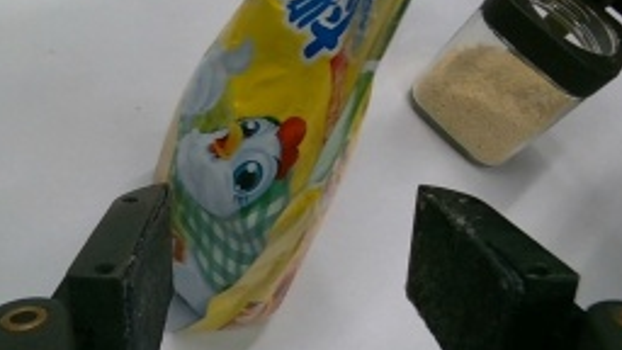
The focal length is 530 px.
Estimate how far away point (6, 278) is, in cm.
18.7
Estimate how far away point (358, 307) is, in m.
0.235
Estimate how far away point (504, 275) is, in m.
0.077
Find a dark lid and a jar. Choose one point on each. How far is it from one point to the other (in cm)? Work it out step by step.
Dark lid: pixel (521, 13), depth ≈ 25.2 cm
Jar: pixel (538, 47), depth ≈ 25.4 cm
Offset in the image plane ≈ 1.8 cm
Depth offset = 25.4 - 25.2 = 0.2 cm
Distance = √(offset in the image plane² + depth offset²) = √(1.8² + 0.2²) = 1.8 cm
